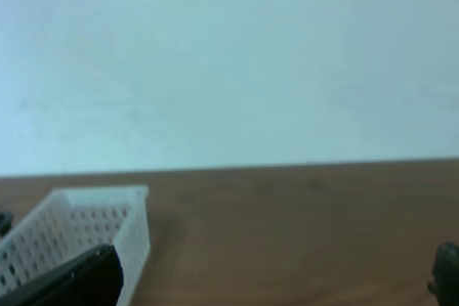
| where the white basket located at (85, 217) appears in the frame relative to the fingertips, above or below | Above. |
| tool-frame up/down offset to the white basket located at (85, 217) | Down by 7.2 in. |
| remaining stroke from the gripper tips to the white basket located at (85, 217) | 10.7 in. |
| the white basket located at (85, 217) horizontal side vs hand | Left. |
